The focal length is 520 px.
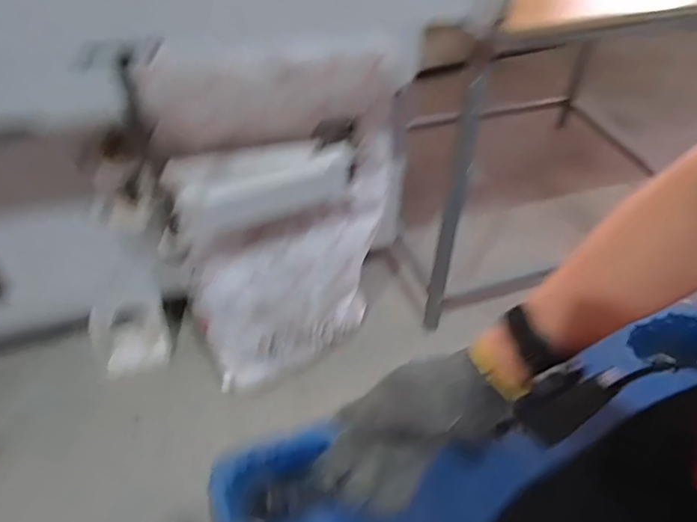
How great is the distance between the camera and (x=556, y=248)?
1.613 meters

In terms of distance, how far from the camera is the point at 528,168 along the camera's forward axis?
183.5cm

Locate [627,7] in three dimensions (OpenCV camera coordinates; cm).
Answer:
(90.6, -82.8, 162.8)

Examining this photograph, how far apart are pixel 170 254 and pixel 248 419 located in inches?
15.54

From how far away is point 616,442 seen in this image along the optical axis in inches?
25.47

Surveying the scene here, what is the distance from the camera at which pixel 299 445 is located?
40.47 inches

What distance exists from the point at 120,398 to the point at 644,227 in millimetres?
1352

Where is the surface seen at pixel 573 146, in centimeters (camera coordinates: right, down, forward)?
(85.6, -43.4, 191.2)

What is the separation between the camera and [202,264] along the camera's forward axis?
3.595 ft

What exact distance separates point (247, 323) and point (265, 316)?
0.040 metres

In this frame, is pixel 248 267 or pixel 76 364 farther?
pixel 76 364

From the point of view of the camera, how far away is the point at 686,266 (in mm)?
318

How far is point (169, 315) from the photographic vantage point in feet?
4.171

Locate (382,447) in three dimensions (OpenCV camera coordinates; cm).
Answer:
(2.8, 15.2, 41.9)

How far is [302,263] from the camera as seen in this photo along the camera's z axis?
1.147 meters

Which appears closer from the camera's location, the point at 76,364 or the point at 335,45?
the point at 335,45

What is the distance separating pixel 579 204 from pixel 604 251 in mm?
1484

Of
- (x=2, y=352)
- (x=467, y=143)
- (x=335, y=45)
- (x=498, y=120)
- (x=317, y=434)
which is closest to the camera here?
(x=335, y=45)

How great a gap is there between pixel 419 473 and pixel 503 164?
5.158 feet

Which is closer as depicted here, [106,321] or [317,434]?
[317,434]

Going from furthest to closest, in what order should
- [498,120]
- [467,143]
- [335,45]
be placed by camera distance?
1. [498,120]
2. [467,143]
3. [335,45]

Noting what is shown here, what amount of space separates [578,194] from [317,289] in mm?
1037

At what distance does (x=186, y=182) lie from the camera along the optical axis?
0.921 metres
